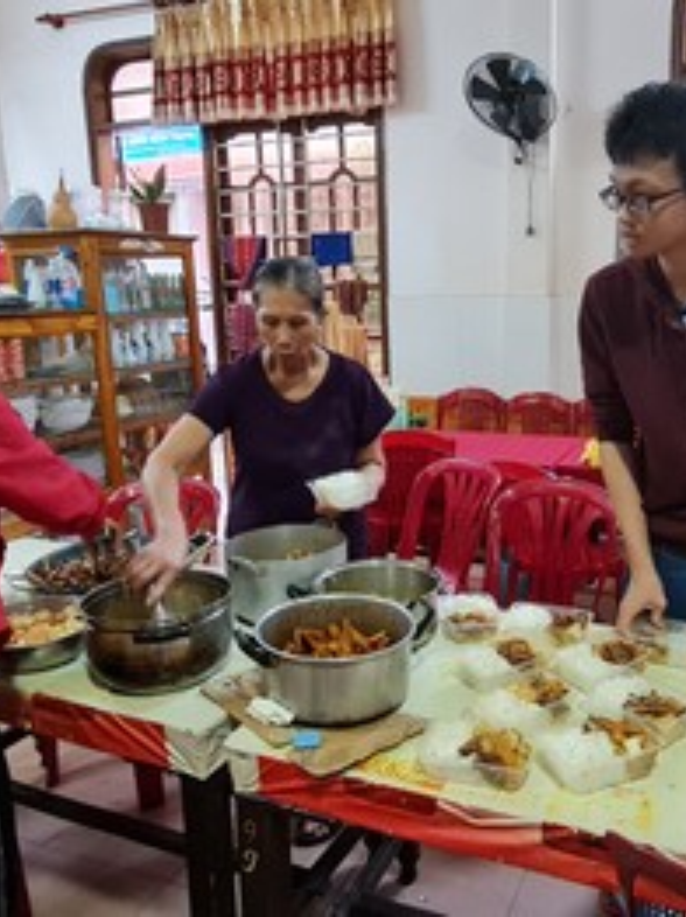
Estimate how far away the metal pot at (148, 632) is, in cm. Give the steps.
Edges: (85, 631), (234, 631)
True size ≈ 25.3 cm
Size in the image = 234 - 85 = 149 px
Focal length ≈ 840 px
Distance = focal length · true size / size in the image = 840 · 25.3 / 149 = 142.6 cm
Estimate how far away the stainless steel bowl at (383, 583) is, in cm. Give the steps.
Edges: (319, 574), (432, 635)
True size ≈ 25.2 cm
Size in the image = √((432 - 319)² + (635 - 574)²) = 128 px
Distance = focal length · true size / size in the image = 840 · 25.2 / 128 = 165.4 cm
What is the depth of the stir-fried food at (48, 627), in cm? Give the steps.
Edges: (10, 639), (86, 624)
True size ≈ 15.2 cm
Size in the image = √((86 - 10)² + (639 - 624)²) = 77 px
Distance = focal length · true size / size in the image = 840 · 15.2 / 77 = 165.8 cm
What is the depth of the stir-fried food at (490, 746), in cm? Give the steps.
Edges: (460, 746), (530, 756)
True size ≈ 10.0 cm
Size in the image = √((530 - 460)² + (756 - 746)²) = 71 px
Distance = focal length · true size / size in the image = 840 · 10.0 / 71 = 118.3 cm
